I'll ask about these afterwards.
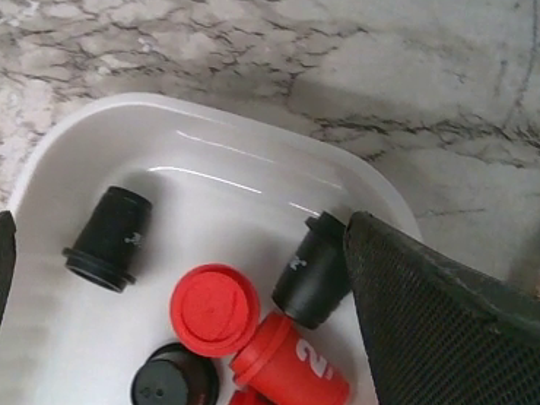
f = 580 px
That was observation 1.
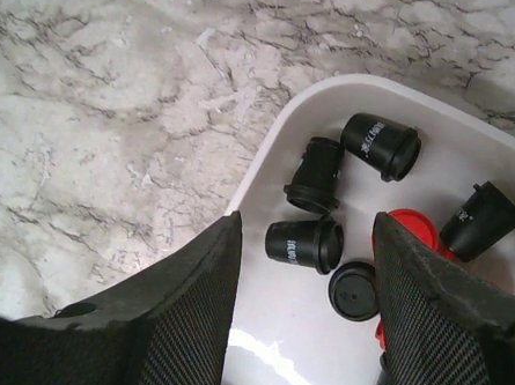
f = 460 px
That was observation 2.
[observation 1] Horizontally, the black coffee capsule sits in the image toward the left.
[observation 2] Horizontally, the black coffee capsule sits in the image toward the right.
